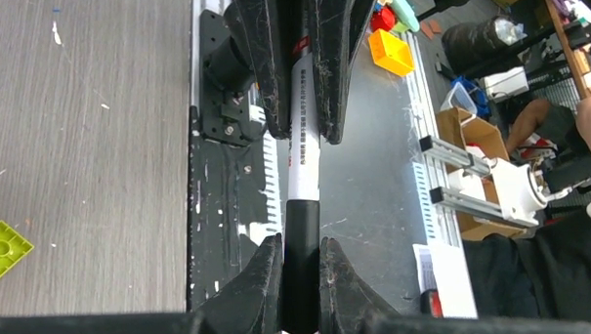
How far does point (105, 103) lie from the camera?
0.46 meters

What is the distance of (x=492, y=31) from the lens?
3.04 meters

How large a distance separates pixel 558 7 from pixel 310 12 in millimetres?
3133

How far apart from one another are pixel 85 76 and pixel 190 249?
216 mm

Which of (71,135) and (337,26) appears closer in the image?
(337,26)

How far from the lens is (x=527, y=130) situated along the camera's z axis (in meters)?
3.16

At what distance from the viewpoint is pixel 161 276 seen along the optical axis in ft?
1.41

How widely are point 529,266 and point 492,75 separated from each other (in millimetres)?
2864

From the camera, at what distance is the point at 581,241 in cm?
110.7

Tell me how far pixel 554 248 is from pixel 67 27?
1.23 m

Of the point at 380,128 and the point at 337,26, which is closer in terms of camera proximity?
the point at 337,26

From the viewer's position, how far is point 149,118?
49.1cm

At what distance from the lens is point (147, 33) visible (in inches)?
21.03

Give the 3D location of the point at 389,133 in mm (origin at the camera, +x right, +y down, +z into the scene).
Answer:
(180, -63, 812)

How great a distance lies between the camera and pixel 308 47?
13.3 centimetres

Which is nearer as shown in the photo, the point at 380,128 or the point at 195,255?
the point at 195,255

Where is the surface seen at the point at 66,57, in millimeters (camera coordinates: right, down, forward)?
(-240, -115, 454)
